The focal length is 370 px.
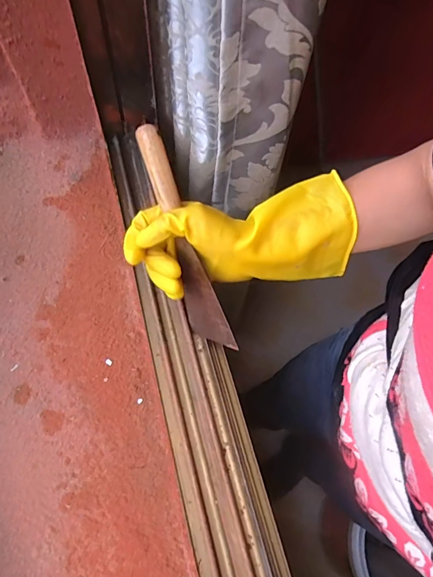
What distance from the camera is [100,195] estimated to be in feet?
1.714

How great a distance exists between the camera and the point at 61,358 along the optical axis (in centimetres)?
42.6

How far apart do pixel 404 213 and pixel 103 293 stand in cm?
34.5

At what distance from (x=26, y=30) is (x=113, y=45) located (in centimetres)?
9.5

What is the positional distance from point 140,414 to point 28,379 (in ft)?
0.431

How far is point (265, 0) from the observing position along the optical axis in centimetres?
37.1

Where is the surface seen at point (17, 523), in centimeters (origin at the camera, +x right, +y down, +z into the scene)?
(-18.9, 22.4, 35.5)

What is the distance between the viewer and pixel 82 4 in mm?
395

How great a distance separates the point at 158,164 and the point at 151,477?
0.999 ft

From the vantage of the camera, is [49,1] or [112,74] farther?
[112,74]

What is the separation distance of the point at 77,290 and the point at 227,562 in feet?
1.085

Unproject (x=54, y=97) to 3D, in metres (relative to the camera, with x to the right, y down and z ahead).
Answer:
(-0.218, -0.257, 0.502)

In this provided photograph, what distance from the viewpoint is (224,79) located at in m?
0.442

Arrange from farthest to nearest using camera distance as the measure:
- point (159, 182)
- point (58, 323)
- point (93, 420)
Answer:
point (58, 323) > point (93, 420) > point (159, 182)

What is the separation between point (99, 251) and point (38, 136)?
21.5 cm

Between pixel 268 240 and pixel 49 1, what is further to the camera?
pixel 49 1

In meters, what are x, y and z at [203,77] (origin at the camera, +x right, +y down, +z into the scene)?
(-0.016, -0.252, 0.444)

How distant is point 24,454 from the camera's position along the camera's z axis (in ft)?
1.248

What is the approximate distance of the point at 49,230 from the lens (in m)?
0.496

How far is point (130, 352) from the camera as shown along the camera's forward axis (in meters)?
0.431

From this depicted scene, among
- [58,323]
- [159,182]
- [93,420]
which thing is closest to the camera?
[159,182]

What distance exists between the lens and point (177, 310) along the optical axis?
43.4 cm
